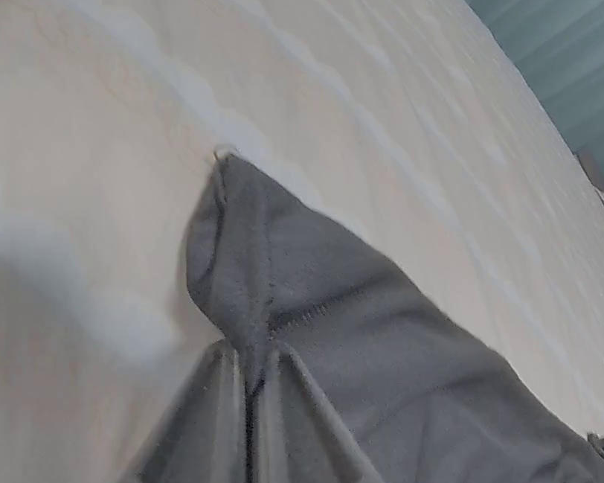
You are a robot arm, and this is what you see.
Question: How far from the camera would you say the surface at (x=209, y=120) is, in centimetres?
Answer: 12.7 cm

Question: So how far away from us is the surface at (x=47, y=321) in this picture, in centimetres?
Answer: 7.7 cm

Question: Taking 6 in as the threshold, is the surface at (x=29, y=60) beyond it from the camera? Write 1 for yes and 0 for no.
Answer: 0

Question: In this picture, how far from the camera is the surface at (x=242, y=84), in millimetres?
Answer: 146 mm

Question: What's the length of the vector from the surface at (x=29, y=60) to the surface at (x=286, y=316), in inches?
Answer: 4.3 in

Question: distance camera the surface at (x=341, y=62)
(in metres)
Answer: 0.211 m

